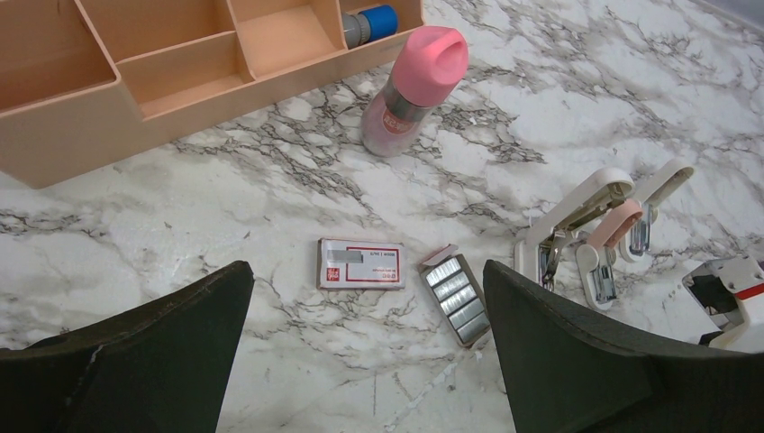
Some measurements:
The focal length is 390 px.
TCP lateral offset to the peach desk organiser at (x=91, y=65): 194mm left.
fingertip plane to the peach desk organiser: 173mm.
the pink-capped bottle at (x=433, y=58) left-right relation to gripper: Right.
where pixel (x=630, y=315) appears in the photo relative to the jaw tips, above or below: Below.
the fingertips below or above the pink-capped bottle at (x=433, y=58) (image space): Below.
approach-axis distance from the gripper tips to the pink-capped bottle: 137mm.
